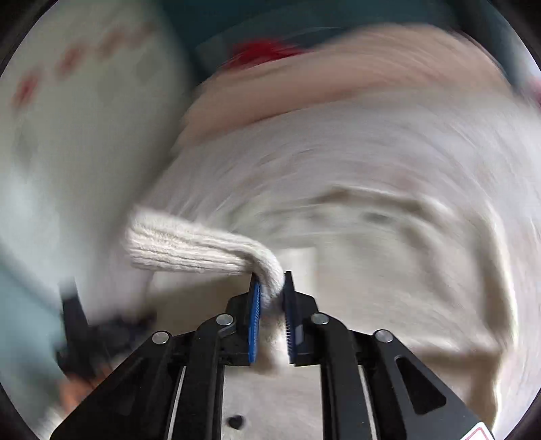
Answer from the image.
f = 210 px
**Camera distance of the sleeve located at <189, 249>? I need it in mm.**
111 mm

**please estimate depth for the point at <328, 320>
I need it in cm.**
7 cm

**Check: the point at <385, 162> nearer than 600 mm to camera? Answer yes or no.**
yes

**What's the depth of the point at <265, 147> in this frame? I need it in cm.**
46 cm

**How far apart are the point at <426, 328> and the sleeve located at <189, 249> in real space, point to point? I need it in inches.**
8 in

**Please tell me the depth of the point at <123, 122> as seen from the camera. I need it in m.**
1.04 m

